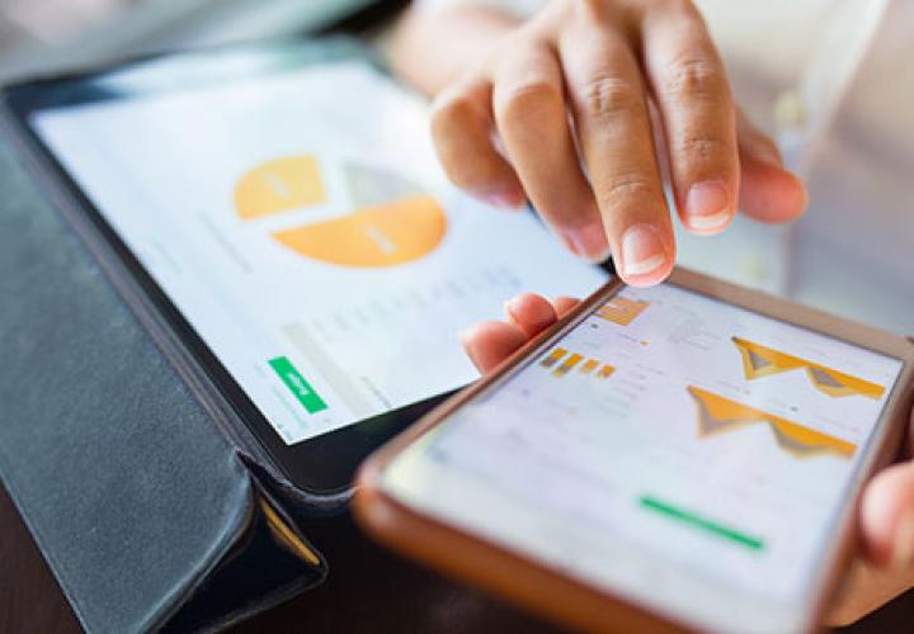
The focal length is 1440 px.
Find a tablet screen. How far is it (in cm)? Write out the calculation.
Pixel: (310, 233)
Opposite edges: (41, 112), (584, 294)
Size in the image = √((584 − 41)² + (294 − 112)²) = 573 px
True size ≈ 15.5 cm
Distance = focal length × true size / size in the image = 1440 × 15.5 / 573 = 39.0 cm
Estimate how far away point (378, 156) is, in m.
0.432
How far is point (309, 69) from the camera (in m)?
0.485
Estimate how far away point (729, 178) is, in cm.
34.4
